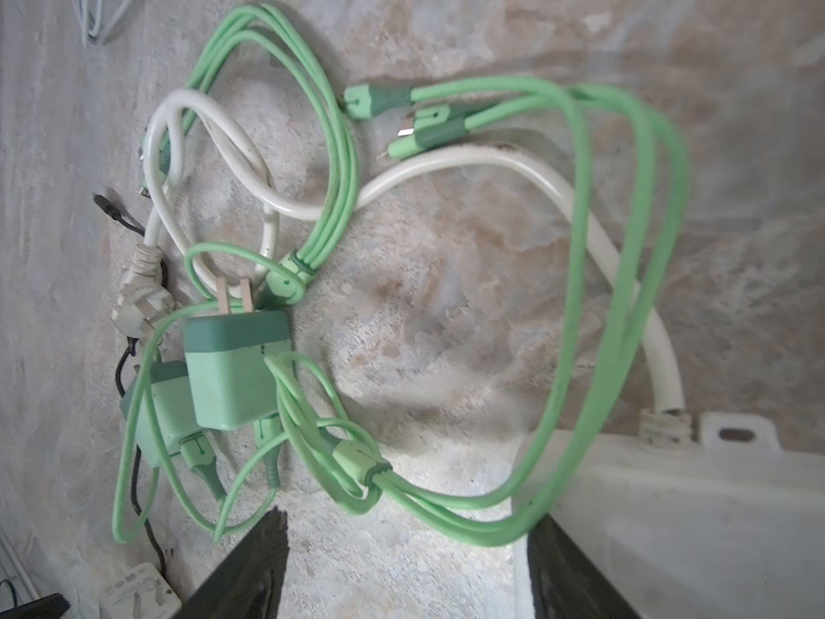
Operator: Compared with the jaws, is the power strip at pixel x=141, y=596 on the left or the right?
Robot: left
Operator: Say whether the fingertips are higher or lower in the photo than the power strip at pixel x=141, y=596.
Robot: higher
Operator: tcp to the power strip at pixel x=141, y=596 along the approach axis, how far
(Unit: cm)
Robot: 7.6
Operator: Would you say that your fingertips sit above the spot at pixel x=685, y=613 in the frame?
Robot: yes
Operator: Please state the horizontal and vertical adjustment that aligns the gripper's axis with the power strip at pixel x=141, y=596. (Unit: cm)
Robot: left by 17.6, down by 16.7
